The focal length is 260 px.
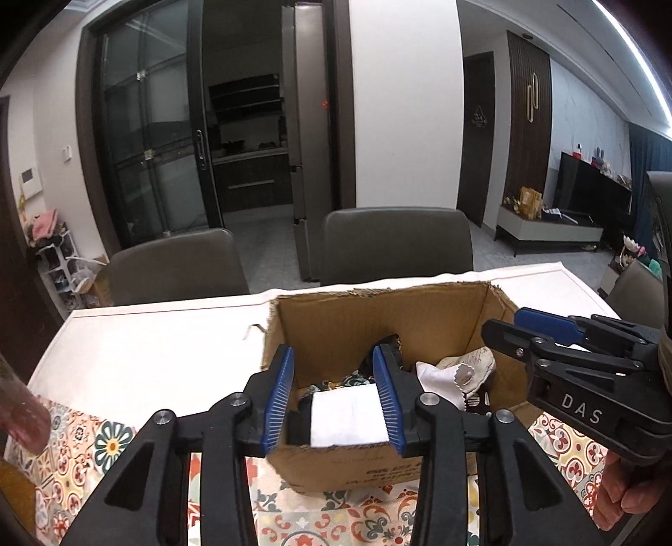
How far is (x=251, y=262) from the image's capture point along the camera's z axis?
2.086 meters

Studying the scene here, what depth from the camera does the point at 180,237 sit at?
492 mm

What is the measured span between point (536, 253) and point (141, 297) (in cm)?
303.3

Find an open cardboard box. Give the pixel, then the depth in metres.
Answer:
(378, 319), 0.255 metres

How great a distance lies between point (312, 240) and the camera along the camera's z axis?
1586 mm

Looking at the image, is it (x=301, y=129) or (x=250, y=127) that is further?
(x=250, y=127)

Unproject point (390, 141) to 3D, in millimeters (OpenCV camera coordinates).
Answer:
(275, -691, 1082)

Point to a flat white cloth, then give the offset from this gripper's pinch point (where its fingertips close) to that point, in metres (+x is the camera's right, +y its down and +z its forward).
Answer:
(349,420), offset (0.013, 0.076, 0.060)

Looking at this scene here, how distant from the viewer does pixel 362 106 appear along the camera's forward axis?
0.971m

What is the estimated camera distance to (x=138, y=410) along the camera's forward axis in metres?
0.268

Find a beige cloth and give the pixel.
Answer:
[471, 366]

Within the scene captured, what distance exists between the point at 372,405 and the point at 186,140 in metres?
1.425

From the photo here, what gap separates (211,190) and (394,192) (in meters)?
0.957

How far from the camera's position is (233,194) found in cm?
292.7

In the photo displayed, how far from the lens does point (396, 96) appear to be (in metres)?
0.948

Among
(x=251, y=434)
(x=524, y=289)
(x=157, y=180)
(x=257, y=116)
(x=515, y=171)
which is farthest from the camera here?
(x=257, y=116)

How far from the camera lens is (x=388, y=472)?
0.157 metres

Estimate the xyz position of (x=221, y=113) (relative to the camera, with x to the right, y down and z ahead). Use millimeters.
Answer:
(-1421, -2191, 2529)

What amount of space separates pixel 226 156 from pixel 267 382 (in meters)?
3.337
